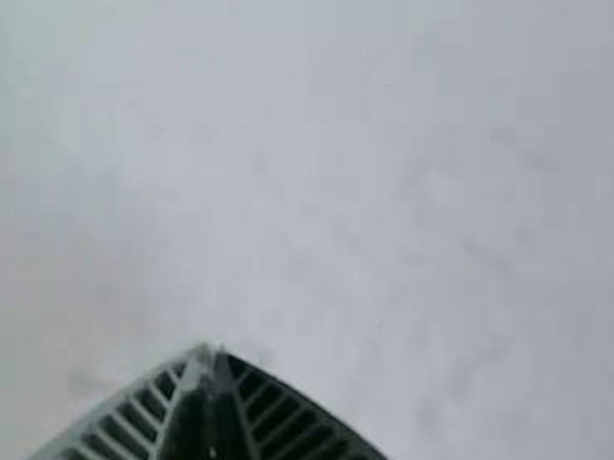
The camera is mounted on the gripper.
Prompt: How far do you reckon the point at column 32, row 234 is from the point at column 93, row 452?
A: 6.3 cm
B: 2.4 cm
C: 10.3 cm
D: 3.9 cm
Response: C

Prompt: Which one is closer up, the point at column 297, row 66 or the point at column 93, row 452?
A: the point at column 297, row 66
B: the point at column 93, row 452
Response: B

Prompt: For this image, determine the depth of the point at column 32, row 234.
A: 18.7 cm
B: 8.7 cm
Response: A

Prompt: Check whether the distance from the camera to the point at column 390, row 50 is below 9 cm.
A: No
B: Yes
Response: A

